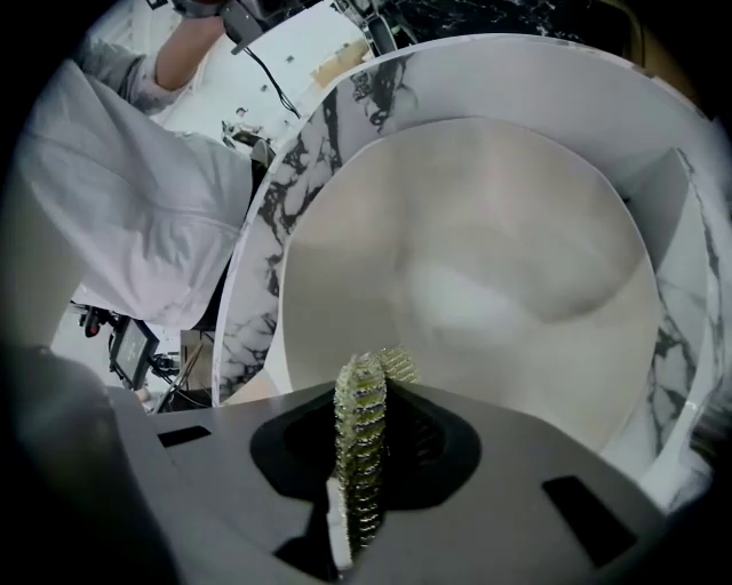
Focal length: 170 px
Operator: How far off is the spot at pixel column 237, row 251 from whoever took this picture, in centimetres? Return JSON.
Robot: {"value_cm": 12.4}
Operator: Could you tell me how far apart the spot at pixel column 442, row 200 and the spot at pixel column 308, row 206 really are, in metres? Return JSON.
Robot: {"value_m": 0.141}
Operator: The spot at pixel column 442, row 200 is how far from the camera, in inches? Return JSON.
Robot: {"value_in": 6.7}
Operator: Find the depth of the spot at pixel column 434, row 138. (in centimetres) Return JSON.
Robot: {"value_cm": 13.7}
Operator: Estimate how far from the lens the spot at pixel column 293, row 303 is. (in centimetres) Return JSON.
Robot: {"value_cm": 13.6}
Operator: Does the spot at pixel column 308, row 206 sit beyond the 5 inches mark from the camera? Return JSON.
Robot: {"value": true}
